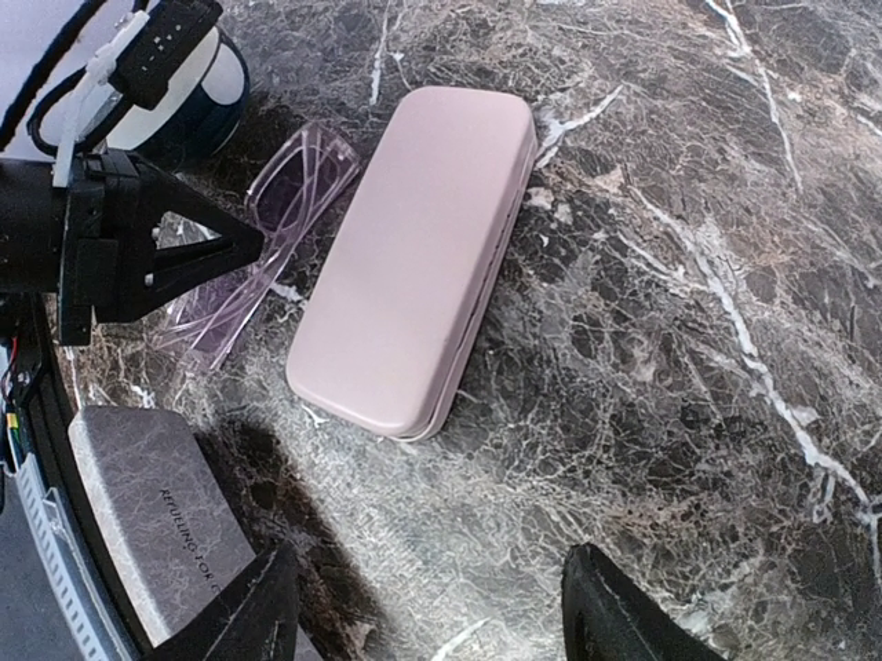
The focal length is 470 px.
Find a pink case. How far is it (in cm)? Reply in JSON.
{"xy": [387, 331], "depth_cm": 18.9}
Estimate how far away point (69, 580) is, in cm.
26.1
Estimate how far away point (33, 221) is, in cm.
13.2
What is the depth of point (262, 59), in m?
0.318
